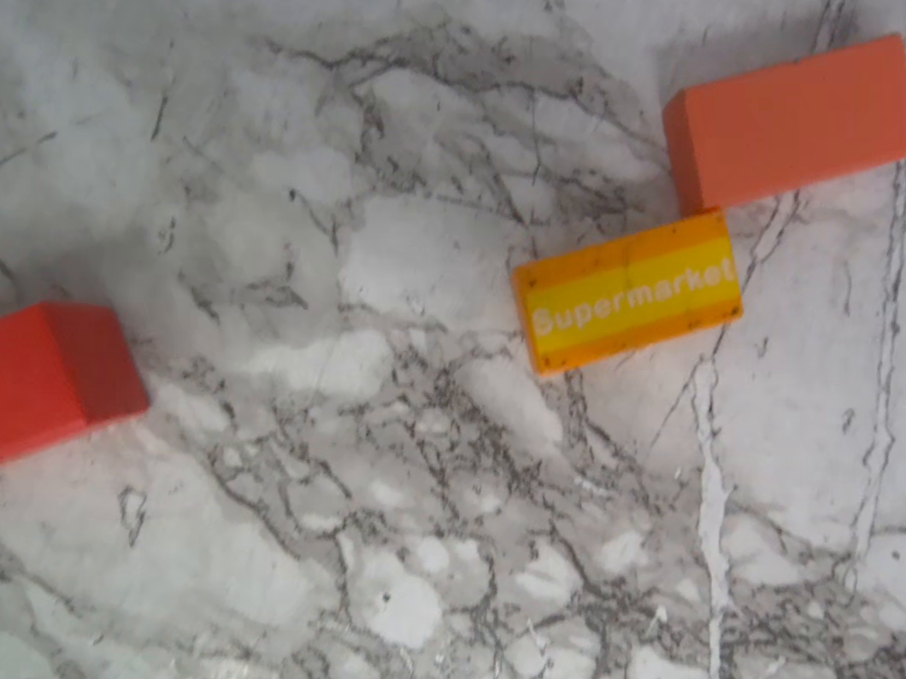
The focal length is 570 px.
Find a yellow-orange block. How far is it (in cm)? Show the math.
Location: (652, 286)
Edges: (523, 323), (734, 264)
Apparent size = sqrt((734 - 523)^2 + (323 - 264)^2) = 219 px
True size: about 5.8 cm
Depth = focal length * true size / apparent size = 570 * 5.8 / 219 = 15.1 cm
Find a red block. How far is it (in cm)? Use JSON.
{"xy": [31, 379], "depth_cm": 13.5}
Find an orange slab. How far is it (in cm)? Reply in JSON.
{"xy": [800, 123], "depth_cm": 15.1}
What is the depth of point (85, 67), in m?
0.156
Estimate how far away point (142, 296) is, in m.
0.162
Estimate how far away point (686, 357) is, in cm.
17.1
